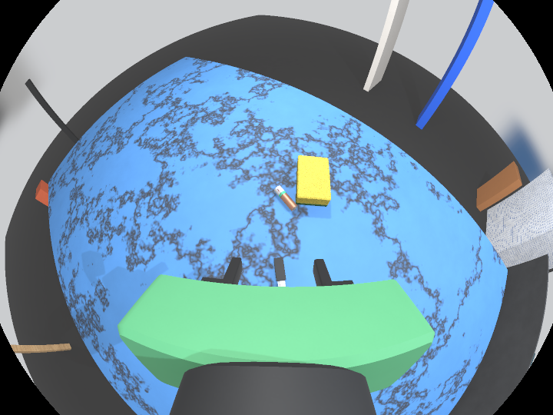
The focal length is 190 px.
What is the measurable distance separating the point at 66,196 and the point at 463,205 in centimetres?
237.8

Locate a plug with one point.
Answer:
[279,271]

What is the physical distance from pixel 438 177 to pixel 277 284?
156.7 centimetres

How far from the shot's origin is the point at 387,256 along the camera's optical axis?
294 mm

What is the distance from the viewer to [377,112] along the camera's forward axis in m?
1.341

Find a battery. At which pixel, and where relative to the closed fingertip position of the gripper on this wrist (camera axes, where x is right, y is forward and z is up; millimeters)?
(286, 198), offset (16, 175, 63)

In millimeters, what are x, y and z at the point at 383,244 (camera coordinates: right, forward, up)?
(199, 303, -69)

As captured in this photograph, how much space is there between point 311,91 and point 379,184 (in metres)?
1.460

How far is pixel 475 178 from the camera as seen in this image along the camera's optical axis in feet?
3.649

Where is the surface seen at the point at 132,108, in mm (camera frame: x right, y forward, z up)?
(-547, 489, 375)

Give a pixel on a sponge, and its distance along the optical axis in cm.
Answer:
[312, 181], 31.7 cm

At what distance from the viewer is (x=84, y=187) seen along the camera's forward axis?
0.358 meters

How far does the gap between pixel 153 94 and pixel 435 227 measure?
3.207ft

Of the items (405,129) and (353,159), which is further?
(405,129)

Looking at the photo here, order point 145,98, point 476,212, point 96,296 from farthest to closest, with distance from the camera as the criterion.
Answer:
point 476,212
point 145,98
point 96,296

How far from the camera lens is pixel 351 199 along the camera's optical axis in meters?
0.338

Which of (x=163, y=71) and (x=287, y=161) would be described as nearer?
(x=287, y=161)

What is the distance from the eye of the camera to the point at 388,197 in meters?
0.340

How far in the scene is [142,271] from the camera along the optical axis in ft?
0.919

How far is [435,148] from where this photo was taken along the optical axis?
121.4 centimetres
